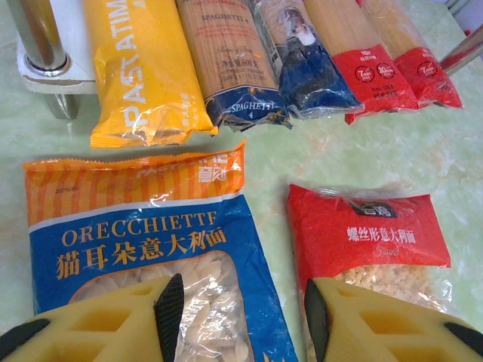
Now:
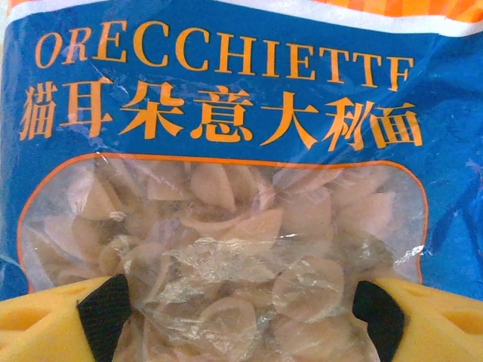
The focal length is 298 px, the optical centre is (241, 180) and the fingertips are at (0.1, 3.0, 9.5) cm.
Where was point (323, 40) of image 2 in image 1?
[181, 212]
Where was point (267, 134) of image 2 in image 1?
[168, 251]
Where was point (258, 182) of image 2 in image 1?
[168, 270]
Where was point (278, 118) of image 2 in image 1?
[171, 245]
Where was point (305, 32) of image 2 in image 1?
[174, 211]
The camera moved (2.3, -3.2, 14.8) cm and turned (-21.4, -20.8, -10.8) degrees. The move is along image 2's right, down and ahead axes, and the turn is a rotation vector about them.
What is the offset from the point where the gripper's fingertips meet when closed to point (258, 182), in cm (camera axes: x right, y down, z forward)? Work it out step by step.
Same point in image 1: (168, 270)
Lens distortion: too large to triangulate
Depth ≈ 9.0 cm
Right of the camera = (x - centre x) * depth / focal length = (258 - 241) * 9.0 / 298 = 0.5 cm
Down from the camera = (y - centre y) * depth / focal length = (182 - 180) * 9.0 / 298 = 0.1 cm
From the fingertips = (right, down, depth) - fingertips = (0.5, 0.1, 9.0) - (0.1, 3.0, 9.5) = (0.4, -2.9, -0.5) cm
Would closing now pinch that exact spot? no
